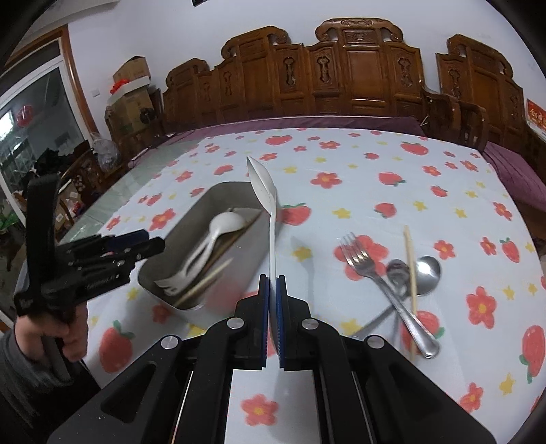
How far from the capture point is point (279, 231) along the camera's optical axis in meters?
0.304

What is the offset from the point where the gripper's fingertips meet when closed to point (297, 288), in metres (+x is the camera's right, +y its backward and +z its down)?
(0.028, -0.102, 0.029)

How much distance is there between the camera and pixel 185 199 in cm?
43.8

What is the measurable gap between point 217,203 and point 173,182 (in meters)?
0.270

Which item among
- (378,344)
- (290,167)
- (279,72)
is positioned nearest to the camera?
(378,344)

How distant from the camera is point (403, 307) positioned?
6.80 inches

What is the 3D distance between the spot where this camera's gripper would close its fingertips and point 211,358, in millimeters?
73

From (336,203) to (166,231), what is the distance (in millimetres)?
311

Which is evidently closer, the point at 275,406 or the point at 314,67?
the point at 275,406

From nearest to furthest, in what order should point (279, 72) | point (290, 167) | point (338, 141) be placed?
point (290, 167) < point (338, 141) < point (279, 72)

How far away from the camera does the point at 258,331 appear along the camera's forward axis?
3.06 inches

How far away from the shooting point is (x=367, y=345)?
0.062 meters

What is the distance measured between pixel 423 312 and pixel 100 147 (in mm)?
2231

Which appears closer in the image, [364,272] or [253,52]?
[364,272]

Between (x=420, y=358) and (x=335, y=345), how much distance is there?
6.37 inches

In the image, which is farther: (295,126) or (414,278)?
(295,126)

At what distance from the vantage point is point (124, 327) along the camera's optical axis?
0.225m

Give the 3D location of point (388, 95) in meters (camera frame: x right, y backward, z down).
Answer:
(0.644, -0.854, -0.748)

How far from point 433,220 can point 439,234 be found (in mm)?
29

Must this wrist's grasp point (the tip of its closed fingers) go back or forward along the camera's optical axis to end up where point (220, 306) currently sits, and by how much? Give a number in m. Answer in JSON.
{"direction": "forward", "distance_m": 0.070}

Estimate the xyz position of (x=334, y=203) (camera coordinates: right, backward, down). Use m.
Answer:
(0.100, -0.323, -0.043)

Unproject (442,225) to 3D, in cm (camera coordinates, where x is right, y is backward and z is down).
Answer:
(25.5, -23.8, -0.8)

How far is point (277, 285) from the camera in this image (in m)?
0.110

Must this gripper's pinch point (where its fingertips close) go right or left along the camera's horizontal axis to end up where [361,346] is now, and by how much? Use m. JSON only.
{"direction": "right", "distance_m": 0.033}

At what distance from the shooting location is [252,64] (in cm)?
109.3

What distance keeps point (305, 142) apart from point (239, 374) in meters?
0.533

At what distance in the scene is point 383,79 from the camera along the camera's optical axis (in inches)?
32.30
